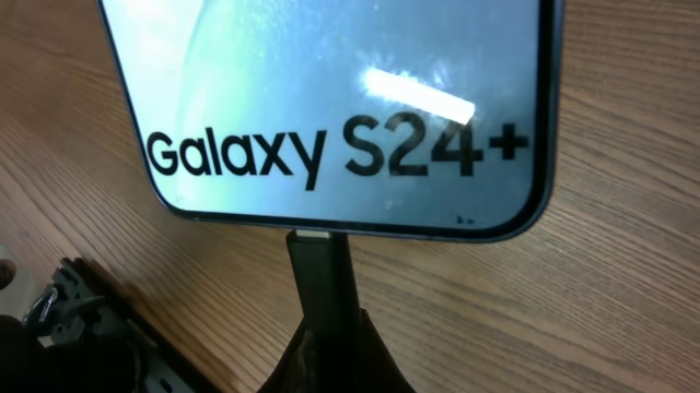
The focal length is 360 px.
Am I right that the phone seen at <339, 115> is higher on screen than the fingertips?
yes

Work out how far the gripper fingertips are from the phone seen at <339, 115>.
2.5 in

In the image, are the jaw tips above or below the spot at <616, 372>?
above

